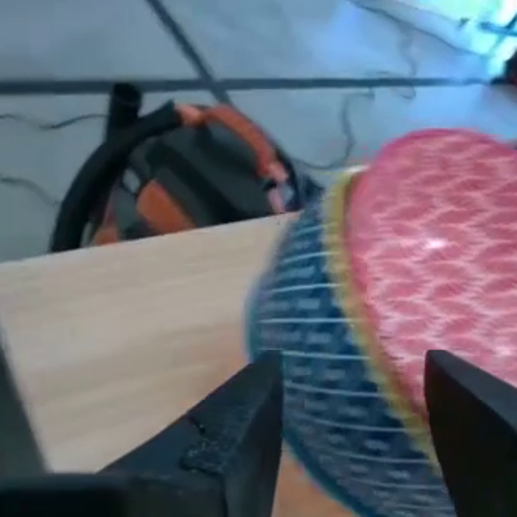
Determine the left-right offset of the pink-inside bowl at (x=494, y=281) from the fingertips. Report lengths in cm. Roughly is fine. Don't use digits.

Five centimetres right.

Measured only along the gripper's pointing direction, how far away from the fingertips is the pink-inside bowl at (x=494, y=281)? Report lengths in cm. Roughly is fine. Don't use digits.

Five centimetres.

